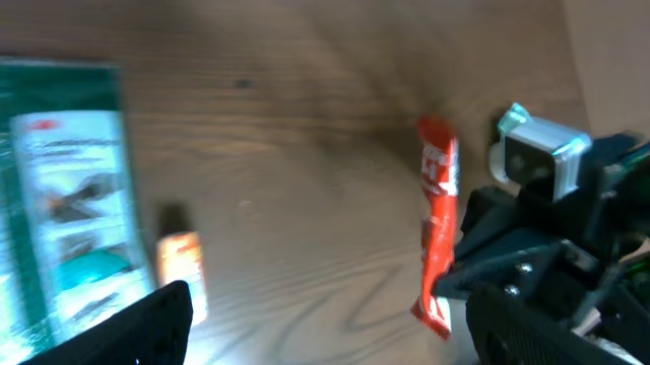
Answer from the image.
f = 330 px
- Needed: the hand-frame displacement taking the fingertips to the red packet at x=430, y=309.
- right by 68 millimeters, down by 97 millimeters and forward by 86 millimeters
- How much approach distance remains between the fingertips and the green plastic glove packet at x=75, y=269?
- 116 millimeters
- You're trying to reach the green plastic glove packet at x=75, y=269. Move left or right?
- left
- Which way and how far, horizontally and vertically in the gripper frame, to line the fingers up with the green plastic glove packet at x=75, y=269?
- left by 184 millimeters and down by 90 millimeters
